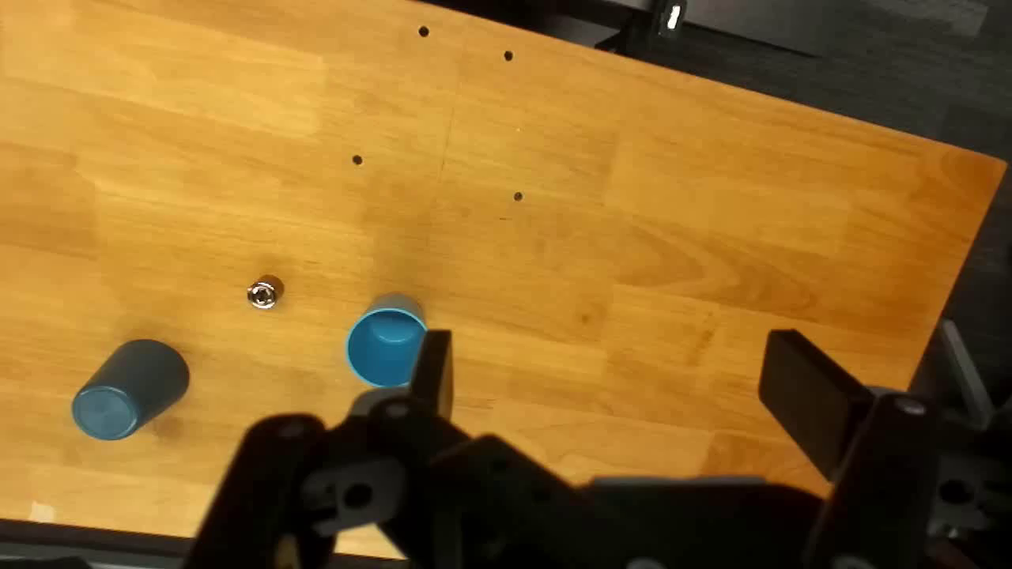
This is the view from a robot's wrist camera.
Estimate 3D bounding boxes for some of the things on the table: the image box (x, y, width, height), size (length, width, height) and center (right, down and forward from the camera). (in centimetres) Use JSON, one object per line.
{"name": "dark gray cup", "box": [72, 340, 117, 100], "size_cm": [6.8, 6.4, 8.6], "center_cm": [-35.4, 9.5, 55.8]}

